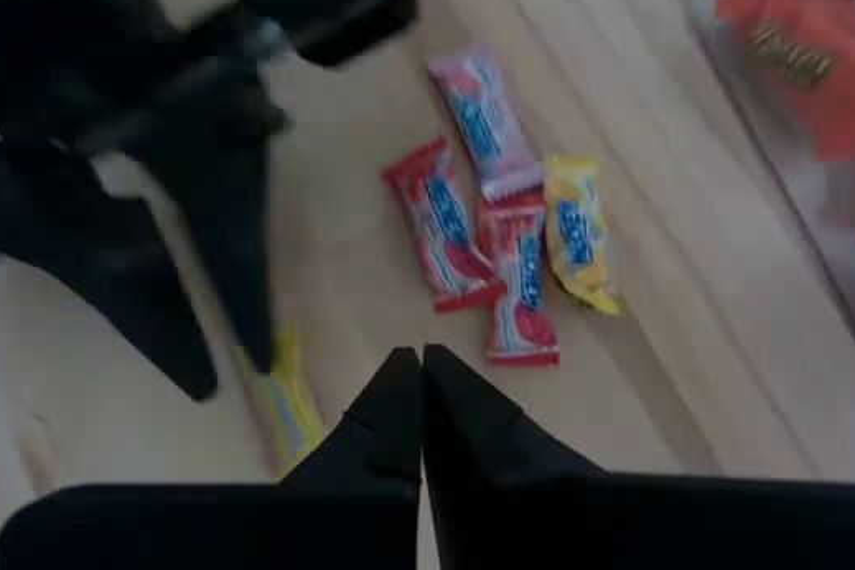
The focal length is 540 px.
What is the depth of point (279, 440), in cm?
19.8
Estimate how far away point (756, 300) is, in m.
0.192
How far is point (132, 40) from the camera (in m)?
0.129
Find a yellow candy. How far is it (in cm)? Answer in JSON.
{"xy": [577, 229], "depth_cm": 18.6}
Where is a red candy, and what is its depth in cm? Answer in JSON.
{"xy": [468, 284], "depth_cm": 19.3}
